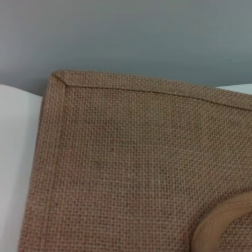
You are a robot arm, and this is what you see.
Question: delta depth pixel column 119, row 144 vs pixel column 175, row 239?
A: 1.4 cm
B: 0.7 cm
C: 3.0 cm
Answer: C

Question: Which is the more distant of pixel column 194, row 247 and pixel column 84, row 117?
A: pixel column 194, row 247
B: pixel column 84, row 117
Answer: B

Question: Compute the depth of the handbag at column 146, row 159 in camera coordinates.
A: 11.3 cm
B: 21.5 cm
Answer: B

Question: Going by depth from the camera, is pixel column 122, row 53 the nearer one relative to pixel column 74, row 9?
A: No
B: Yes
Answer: A

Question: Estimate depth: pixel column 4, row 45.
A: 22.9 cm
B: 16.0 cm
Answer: A

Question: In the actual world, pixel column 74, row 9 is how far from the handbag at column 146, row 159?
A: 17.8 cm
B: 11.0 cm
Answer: B

